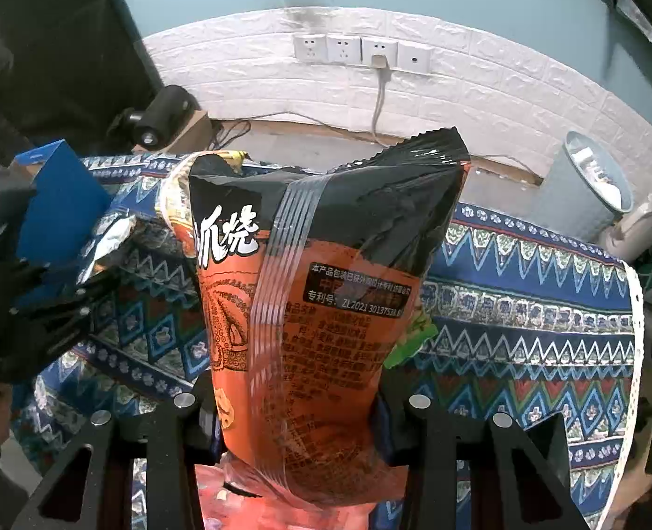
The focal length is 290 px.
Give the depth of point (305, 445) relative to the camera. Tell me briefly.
By my estimate, point (305, 445) is 7.3 centimetres from the camera.

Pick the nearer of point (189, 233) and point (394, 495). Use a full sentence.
In the depth comparison of point (189, 233) and point (394, 495), the closer one is point (394, 495).

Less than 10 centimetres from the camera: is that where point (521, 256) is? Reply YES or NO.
NO

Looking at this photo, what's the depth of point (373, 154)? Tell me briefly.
The depth at point (373, 154) is 78.7 centimetres.

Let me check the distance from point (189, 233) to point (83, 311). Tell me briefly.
Between point (189, 233) and point (83, 311), the distance is 9.9 centimetres.

